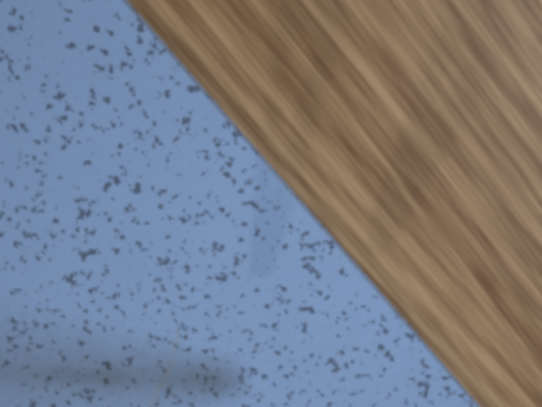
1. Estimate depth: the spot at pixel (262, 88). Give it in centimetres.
around 11 centimetres
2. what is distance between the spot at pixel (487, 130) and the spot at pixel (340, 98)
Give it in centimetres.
around 2 centimetres
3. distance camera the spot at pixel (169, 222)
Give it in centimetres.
around 12 centimetres
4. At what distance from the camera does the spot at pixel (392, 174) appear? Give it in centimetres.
around 12 centimetres
